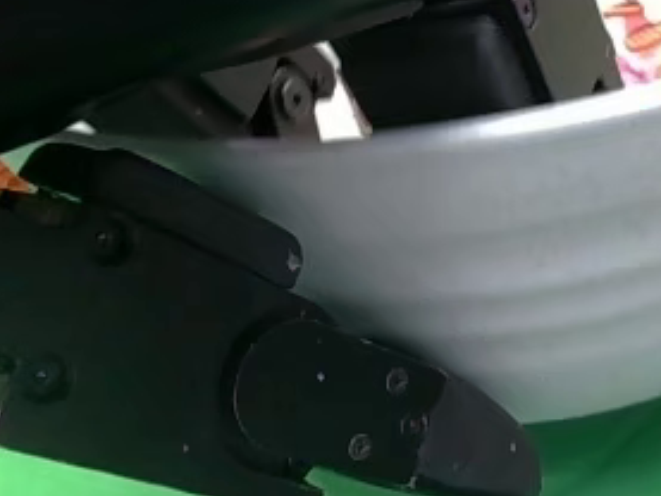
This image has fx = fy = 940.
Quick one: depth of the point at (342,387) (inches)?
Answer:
Depth: 4.6 in.
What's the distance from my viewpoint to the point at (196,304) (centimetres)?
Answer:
Somewhere near 10.6 cm.
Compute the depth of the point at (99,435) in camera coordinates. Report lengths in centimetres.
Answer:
Somewhere near 10.1 cm.
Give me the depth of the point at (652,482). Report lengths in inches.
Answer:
It's 6.6 in away.
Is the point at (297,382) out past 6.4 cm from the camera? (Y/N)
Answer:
Y
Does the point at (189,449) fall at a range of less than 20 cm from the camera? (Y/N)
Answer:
Y
